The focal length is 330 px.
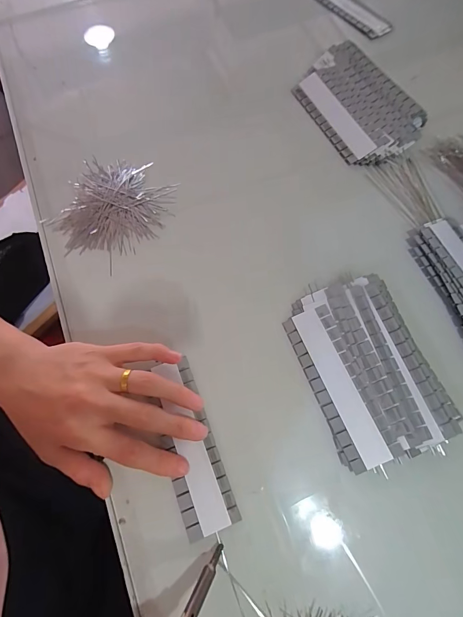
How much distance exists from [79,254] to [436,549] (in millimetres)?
366

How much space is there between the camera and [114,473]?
24.7cm

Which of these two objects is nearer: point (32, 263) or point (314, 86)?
point (314, 86)

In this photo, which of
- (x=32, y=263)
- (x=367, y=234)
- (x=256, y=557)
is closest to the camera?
(x=256, y=557)

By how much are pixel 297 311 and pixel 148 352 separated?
12.9cm

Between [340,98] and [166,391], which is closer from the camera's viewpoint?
[166,391]

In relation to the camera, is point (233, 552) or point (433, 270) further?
point (433, 270)

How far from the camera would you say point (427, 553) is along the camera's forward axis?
22.4cm

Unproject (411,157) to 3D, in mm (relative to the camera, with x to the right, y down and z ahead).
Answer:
(189, -158, 347)

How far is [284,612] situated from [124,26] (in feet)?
2.071

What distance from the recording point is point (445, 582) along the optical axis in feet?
0.713

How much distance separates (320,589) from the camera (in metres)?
0.220

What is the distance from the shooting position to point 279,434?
0.260m

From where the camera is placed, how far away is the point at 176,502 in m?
0.240

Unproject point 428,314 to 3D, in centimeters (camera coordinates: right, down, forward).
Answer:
(17.7, 0.5, 29.9)

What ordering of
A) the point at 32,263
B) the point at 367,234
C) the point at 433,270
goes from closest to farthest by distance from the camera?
the point at 433,270 → the point at 367,234 → the point at 32,263

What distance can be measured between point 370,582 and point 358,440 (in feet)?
0.288

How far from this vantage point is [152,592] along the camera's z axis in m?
0.224

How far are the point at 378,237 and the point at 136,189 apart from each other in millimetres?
247

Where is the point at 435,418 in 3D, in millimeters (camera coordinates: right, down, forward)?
(149, 80, 242)

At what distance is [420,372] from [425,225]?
0.142m

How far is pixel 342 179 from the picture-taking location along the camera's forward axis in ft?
1.159

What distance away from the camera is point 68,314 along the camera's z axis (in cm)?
29.2
